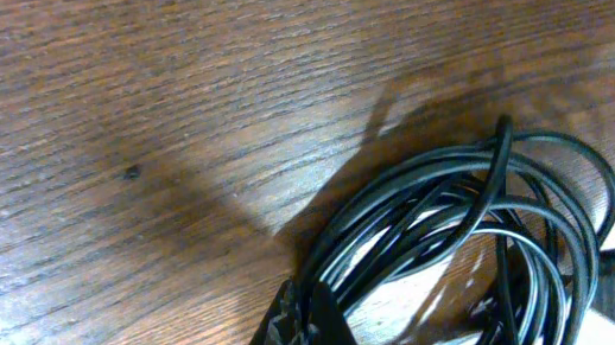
Is the camera closer to the surface at 327,161 than to the surface at 568,274?
A: Yes
B: No
A
distance the surface at 568,274 and the surface at 45,328
A: 23.8 centimetres
B: 16.9 centimetres
B
how far away is the surface at 45,328 from the camera in this shot
A: 14.6 centimetres
B: 8.5 centimetres
B
